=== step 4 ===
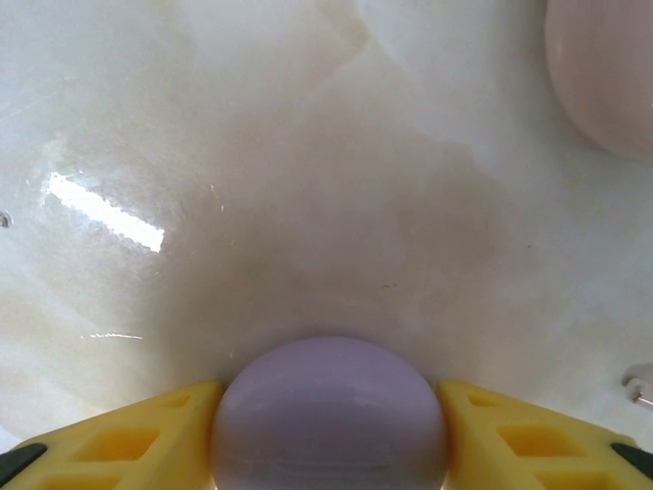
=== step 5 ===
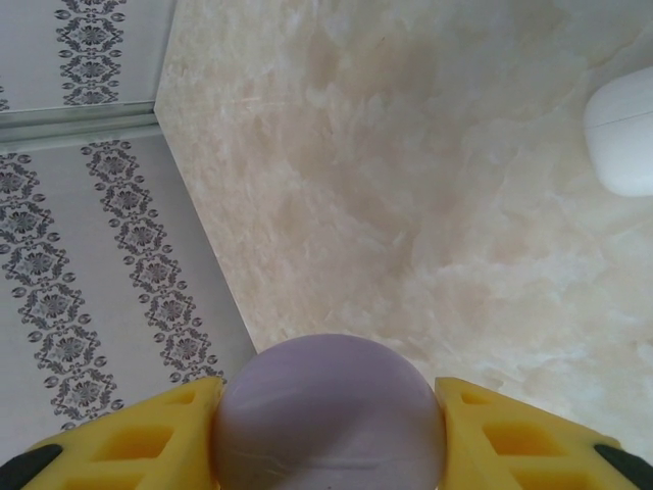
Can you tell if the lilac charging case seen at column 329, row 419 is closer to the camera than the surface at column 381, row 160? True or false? True
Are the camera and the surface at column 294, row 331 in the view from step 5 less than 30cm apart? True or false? False
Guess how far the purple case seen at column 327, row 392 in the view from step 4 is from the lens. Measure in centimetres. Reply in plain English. Relative to the camera, the purple case seen at column 327, row 392 in the view from step 4 sits at a depth of 7.4cm.
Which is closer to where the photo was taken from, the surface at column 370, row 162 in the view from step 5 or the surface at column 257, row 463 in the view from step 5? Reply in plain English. Of the surface at column 370, row 162 in the view from step 5 and the surface at column 257, row 463 in the view from step 5, the shallower in depth is the surface at column 257, row 463 in the view from step 5.
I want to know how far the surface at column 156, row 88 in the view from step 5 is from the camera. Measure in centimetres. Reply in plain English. From the lens, the surface at column 156, row 88 in the view from step 5 is about 59.8cm away.
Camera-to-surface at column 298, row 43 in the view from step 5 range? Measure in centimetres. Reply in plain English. Looking through the camera, the surface at column 298, row 43 in the view from step 5 is about 29.5cm away.
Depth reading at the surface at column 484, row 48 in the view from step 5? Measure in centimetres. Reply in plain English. The image puts the surface at column 484, row 48 in the view from step 5 at a depth of 19.1cm.
